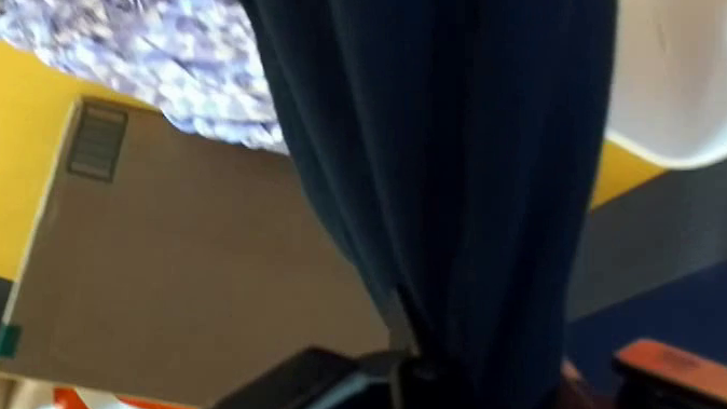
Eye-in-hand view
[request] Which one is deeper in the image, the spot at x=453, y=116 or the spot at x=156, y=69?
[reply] the spot at x=156, y=69
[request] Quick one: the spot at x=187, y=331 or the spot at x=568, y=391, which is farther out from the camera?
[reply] the spot at x=187, y=331
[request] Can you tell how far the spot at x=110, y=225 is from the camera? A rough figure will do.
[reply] 613mm
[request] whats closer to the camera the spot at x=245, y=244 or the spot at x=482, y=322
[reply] the spot at x=482, y=322
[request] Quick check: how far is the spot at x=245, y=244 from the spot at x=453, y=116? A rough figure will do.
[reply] 534mm
